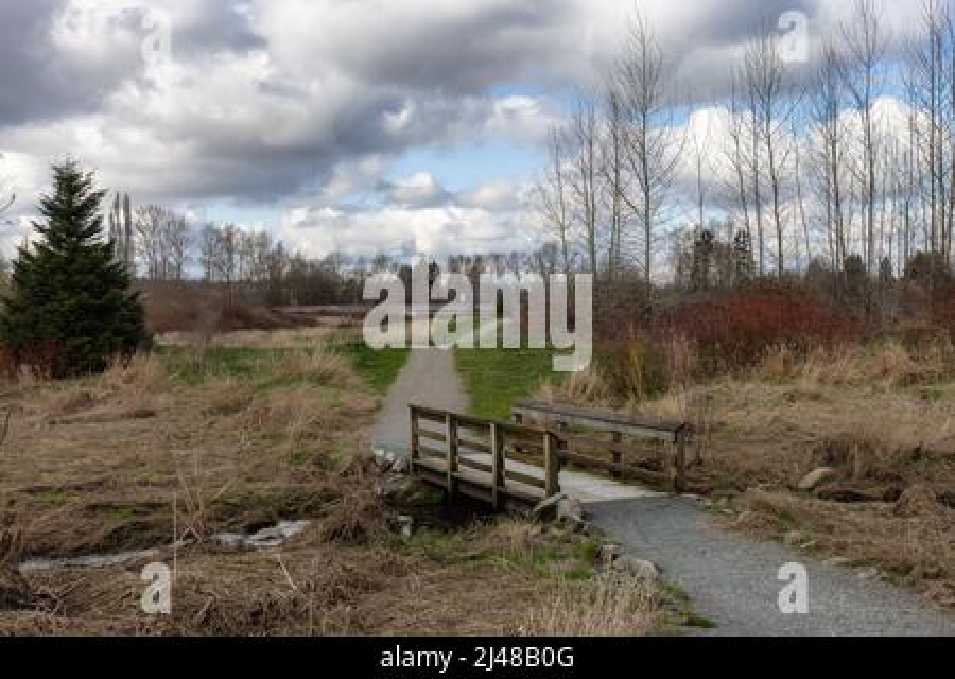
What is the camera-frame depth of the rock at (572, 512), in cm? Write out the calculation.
Edges: (570, 497), (570, 523)
Actual size across the view ≈ 25.7 cm
Size in the image = 523 − 497 = 26 px
Focal length ≈ 900 px
Depth = focal length × actual size / size in the image = 900 × 25.7 / 26 = 889.6 cm
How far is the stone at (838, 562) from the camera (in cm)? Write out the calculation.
Edges: (825, 560), (851, 562)
Actual size across the view ≈ 19.6 cm
Size in the image = √((851 − 825)² + (562 − 560)²) = 26 px
Depth = focal length × actual size / size in the image = 900 × 19.6 / 26 = 678.5 cm
